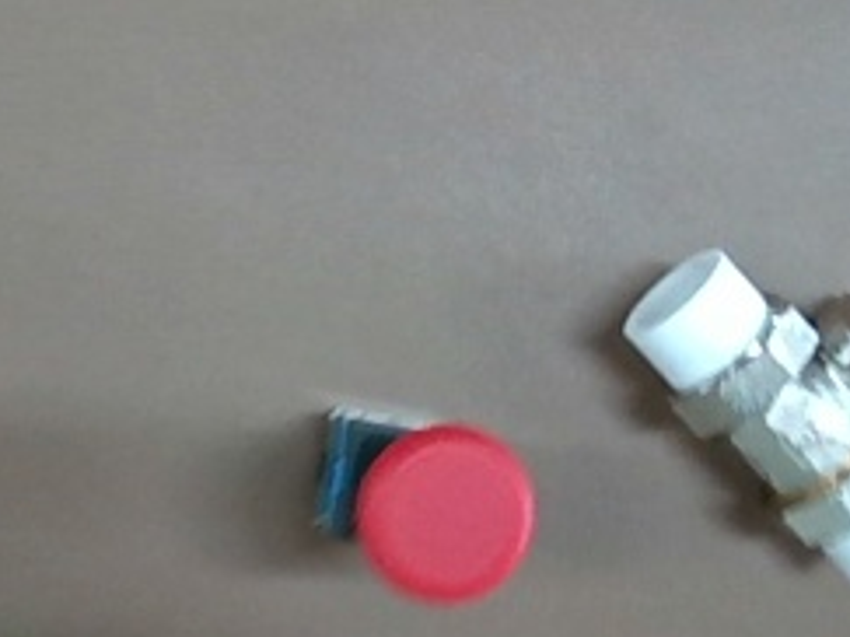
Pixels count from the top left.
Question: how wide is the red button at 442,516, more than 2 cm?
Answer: Yes.

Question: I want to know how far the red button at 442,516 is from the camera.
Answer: About 29 cm.

